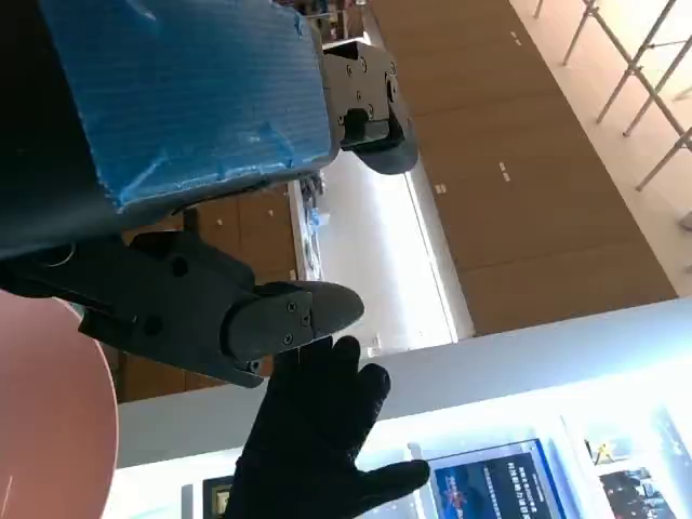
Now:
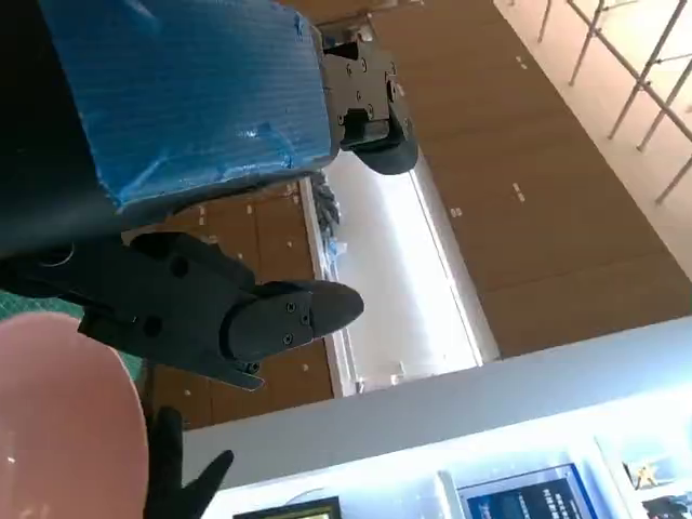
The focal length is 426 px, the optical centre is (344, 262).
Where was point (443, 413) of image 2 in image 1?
[416, 388]
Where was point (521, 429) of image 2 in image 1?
[491, 406]
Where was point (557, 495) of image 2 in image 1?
[520, 468]
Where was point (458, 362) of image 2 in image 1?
[434, 339]
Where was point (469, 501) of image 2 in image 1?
[437, 472]
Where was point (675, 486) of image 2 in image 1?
[630, 462]
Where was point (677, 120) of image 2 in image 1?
[664, 108]
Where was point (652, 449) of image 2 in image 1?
[613, 427]
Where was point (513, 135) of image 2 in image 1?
[502, 113]
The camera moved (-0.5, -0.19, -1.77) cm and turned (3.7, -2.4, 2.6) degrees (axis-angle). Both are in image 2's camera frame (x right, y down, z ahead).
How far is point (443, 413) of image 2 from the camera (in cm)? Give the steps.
In image 1: (416, 388)
Lens distortion: small
Corrected for the turn = (416, 388) rotated by (-3.7, 2.4, -2.6) degrees = (443, 416)
Parallax in y = 416 - 413 = 3 px, too small to triangulate
Depth ≈ 95.9 cm
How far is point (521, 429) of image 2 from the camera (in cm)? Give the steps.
In image 1: (491, 406)
Lens distortion: small
Corrected for the turn = (491, 406) rotated by (-3.7, 2.4, -2.6) degrees = (522, 432)
Parallax in y = 432 - 429 = 3 px, too small to triangulate
Depth ≈ 93.7 cm
